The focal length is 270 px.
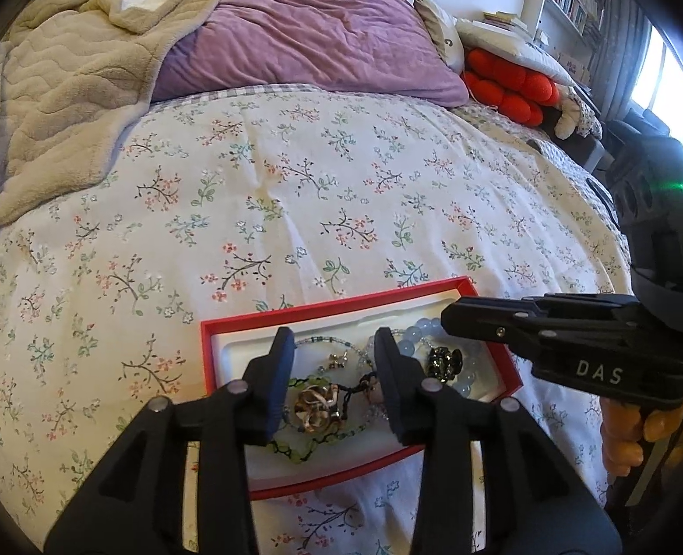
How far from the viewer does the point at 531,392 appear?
0.188 metres

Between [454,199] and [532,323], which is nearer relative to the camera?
[532,323]

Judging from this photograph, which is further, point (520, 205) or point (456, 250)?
point (520, 205)

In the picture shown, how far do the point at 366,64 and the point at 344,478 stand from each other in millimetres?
679

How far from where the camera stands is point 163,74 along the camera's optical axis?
30.5 cm

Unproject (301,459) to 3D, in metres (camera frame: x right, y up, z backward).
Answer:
(-0.018, -0.087, -0.107)

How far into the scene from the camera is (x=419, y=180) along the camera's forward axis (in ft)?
1.096

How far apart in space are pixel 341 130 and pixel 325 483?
36.7cm

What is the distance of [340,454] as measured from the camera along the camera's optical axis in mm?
114

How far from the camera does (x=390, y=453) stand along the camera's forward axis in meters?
0.119

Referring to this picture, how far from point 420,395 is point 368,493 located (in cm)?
11.8

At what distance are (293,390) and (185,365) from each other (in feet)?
0.279

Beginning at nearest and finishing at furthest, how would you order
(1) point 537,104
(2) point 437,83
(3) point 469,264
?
1. (3) point 469,264
2. (2) point 437,83
3. (1) point 537,104

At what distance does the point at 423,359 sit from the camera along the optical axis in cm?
15.6

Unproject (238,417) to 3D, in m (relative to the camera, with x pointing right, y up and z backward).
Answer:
(-0.029, -0.041, -0.067)

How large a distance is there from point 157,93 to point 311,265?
1.543ft

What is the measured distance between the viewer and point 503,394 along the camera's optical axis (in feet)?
0.469

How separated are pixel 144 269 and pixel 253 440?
0.633ft

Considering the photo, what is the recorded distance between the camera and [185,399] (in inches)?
5.54

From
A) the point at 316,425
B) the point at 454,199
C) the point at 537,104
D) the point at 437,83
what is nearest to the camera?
the point at 316,425

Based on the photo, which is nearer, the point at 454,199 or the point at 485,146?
the point at 454,199

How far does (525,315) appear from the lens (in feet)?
0.348

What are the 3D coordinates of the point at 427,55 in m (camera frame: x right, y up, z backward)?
(0.240, 0.596, -0.520)
